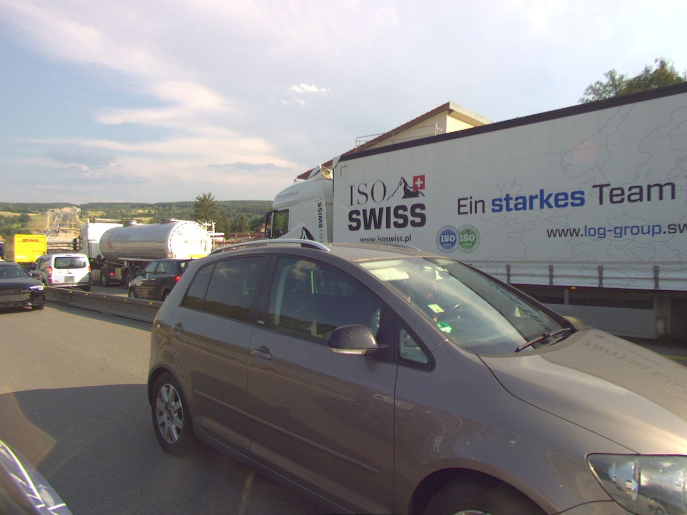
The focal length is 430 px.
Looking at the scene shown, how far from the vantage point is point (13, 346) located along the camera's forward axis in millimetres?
7752

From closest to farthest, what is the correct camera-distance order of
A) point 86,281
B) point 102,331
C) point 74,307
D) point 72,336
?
point 72,336
point 102,331
point 74,307
point 86,281

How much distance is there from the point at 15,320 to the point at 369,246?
11.5 m

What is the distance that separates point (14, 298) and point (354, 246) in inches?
523

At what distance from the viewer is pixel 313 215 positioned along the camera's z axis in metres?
11.8

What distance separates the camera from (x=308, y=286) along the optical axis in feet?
11.7

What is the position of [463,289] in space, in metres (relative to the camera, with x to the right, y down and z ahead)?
(0.91, 0.23, 3.19)

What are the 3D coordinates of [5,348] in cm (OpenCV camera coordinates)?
(-577, 151, 760)

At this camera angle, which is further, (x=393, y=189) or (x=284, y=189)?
(x=284, y=189)

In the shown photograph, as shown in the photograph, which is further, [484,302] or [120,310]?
[120,310]

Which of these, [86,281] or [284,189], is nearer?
[284,189]

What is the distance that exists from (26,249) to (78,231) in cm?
2298

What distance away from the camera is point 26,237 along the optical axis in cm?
4426

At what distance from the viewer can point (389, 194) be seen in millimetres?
10033

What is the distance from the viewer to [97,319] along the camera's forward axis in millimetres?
11184

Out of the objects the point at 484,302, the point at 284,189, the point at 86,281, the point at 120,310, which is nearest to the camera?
the point at 484,302

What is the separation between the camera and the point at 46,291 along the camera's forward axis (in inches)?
647

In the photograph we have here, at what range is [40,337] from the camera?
855cm

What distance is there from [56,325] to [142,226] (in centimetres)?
1291

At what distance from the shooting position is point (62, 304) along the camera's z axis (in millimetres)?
14809

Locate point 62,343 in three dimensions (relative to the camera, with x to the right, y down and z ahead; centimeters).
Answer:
(-502, 150, 790)

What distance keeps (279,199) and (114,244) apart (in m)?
14.6

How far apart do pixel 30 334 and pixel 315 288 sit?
8.27m
